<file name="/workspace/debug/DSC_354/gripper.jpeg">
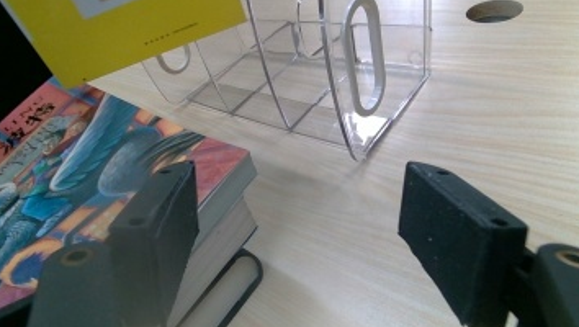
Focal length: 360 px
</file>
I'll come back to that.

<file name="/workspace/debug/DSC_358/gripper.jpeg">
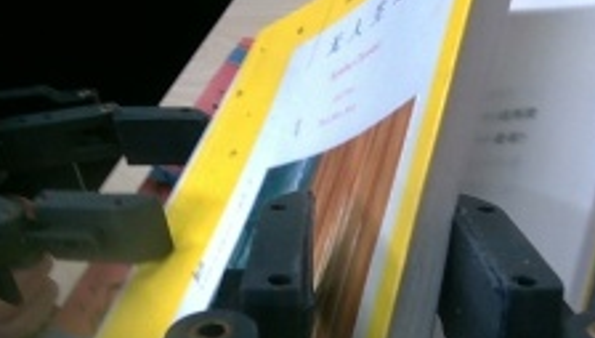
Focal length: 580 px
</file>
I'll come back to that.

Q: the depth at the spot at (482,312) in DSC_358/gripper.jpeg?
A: Its depth is about 7.3cm.
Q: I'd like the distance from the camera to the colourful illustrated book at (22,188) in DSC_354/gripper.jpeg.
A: It's about 21.7cm away.
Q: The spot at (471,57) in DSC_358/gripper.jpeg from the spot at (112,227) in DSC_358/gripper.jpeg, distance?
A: 12.8cm
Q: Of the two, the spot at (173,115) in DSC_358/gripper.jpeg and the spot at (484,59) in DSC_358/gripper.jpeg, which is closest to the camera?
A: That would be the spot at (484,59) in DSC_358/gripper.jpeg.
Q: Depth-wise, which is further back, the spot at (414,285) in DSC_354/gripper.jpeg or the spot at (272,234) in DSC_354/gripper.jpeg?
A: The spot at (272,234) in DSC_354/gripper.jpeg is the more distant one.
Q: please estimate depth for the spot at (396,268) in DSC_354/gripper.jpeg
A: Close to 21.1cm.
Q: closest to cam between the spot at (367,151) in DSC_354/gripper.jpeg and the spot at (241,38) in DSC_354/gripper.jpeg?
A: The spot at (367,151) in DSC_354/gripper.jpeg, I think.
